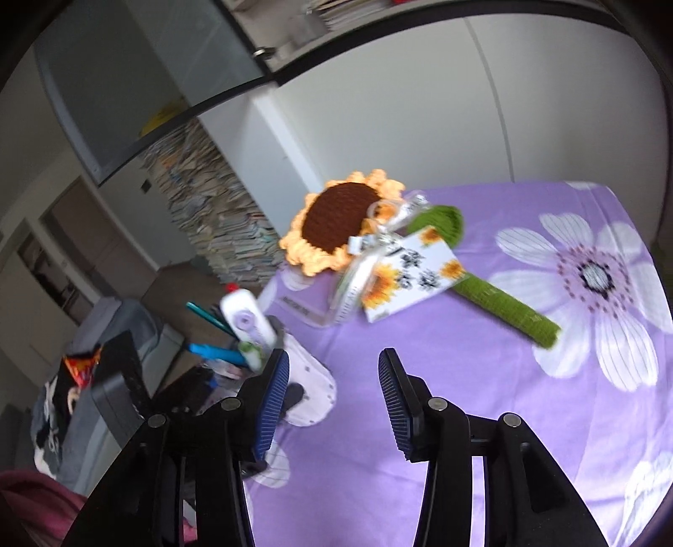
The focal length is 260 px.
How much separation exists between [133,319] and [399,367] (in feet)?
4.967

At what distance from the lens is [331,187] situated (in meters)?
0.368

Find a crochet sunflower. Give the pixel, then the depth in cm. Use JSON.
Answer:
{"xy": [341, 219], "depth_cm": 33.8}

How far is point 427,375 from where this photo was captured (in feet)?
0.689

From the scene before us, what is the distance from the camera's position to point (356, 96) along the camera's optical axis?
0.484 meters

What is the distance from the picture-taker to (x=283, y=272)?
436 millimetres

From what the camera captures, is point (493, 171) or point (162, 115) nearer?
point (493, 171)

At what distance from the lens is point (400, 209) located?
308 mm

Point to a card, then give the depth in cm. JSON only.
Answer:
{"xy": [412, 274], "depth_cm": 26.0}

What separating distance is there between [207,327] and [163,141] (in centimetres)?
110.9

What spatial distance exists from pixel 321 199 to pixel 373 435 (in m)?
0.307

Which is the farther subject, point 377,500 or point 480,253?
point 480,253

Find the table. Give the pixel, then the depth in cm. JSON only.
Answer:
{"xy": [512, 382], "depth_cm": 16.5}

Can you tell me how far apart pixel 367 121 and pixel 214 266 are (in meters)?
1.395

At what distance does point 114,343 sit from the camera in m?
0.122

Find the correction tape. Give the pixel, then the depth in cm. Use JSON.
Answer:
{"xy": [248, 320], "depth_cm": 16.6}

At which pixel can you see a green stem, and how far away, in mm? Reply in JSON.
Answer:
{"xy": [505, 303], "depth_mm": 194}

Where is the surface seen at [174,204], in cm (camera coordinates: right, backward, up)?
(-90.0, -121.1, 47.0)

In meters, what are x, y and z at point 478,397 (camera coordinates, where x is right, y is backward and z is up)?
(0.117, -0.173, -0.089)

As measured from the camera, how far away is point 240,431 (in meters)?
0.068

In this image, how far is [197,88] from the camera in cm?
38.4

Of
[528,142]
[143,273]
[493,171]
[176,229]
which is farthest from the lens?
[143,273]
